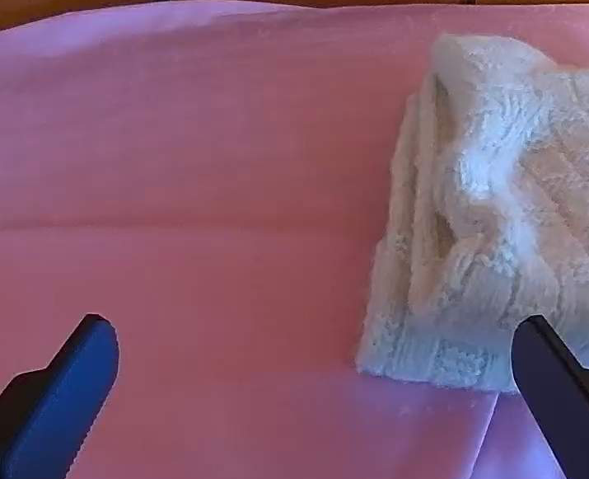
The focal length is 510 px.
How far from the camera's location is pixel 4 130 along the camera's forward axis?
37.9cm

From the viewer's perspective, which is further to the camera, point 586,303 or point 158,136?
point 158,136

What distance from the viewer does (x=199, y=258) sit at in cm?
29.8

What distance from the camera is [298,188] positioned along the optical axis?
1.091 ft

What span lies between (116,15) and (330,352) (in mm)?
442

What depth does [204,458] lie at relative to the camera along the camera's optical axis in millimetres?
219

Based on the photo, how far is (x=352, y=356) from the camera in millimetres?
253

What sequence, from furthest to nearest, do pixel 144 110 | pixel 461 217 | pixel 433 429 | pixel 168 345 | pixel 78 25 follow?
1. pixel 78 25
2. pixel 144 110
3. pixel 168 345
4. pixel 433 429
5. pixel 461 217

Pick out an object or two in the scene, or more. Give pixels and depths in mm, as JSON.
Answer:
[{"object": "pink bed", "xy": [70, 194], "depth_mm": 332}]

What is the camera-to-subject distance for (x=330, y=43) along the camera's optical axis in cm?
46.3

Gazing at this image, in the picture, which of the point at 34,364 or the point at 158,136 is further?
the point at 158,136

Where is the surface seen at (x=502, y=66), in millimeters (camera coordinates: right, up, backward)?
(119, 97, -263)

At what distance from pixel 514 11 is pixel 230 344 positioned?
1.717 feet

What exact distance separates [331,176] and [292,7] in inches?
11.66

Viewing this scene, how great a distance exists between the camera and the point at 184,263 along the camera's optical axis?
0.30 m

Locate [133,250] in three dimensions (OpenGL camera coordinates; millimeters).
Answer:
(-98, -8, -302)

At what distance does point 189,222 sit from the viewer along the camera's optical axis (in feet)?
1.04

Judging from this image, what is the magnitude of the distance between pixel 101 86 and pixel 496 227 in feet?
1.21
